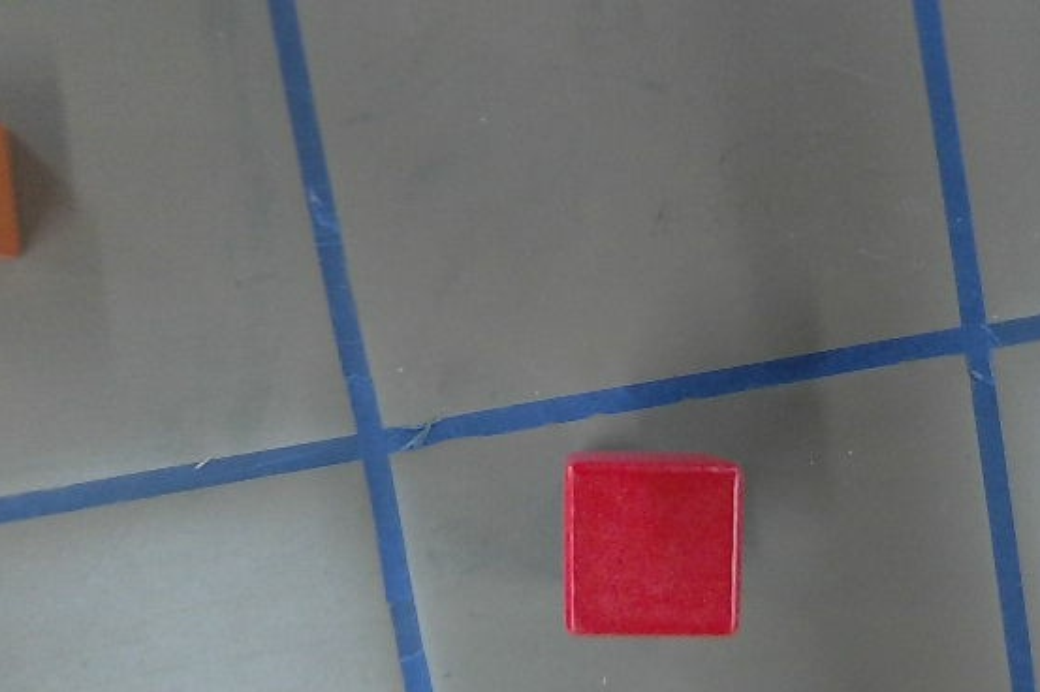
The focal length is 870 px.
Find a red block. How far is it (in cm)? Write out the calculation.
Location: (649, 518)
Edge pixels: (565, 544), (740, 544)
Apparent size = 740 - 565 = 175 px
Actual size: about 4.9 cm
Depth = focal length * actual size / apparent size = 870 * 4.9 / 175 = 24.4 cm
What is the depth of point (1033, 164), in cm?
33.0
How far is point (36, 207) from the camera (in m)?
0.318
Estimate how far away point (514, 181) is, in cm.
32.4
